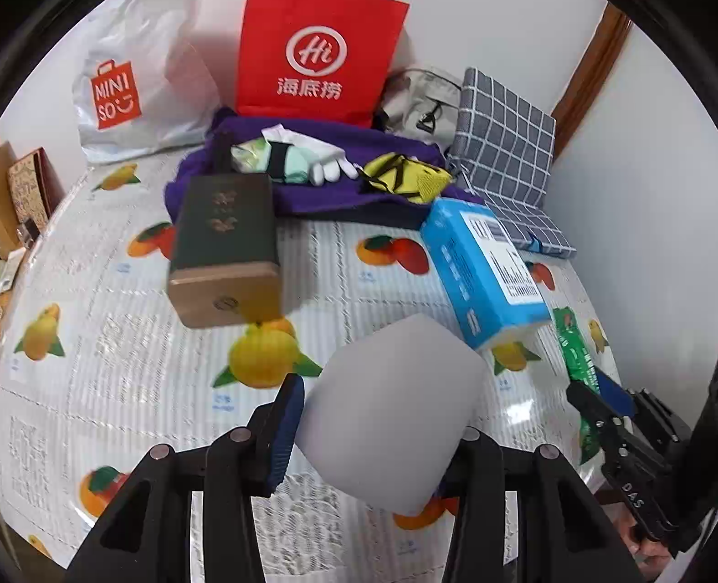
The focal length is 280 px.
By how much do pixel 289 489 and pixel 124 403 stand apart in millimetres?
139

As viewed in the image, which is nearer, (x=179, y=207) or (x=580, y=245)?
(x=179, y=207)

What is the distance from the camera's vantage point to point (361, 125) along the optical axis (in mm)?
410

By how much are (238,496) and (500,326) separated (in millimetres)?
219

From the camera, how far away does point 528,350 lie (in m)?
0.276

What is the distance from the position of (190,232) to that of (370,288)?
0.164 meters

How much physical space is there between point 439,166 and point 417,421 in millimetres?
408

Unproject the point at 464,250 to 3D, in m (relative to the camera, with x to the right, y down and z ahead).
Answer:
(0.100, -0.039, 0.250)

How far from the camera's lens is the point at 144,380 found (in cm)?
15.7

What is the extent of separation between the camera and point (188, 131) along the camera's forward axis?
0.995 feet

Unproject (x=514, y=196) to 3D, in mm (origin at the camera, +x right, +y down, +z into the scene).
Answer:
(303, -189, 465)

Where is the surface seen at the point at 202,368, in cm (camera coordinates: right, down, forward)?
(-11.6, 5.6, 17.9)

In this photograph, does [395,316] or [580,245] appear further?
[580,245]

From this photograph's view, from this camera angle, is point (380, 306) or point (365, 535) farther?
point (380, 306)

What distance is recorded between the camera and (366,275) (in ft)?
0.890

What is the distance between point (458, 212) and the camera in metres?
0.277

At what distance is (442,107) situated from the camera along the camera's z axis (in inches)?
15.39

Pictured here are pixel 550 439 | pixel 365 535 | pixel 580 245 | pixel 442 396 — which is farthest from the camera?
pixel 580 245

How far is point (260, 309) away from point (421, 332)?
140 millimetres

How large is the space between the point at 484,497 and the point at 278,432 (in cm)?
6.3

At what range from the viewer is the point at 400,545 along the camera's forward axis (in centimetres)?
13.7

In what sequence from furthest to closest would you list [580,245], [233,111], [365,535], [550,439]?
[580,245] > [233,111] > [550,439] > [365,535]

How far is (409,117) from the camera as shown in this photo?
41.6cm
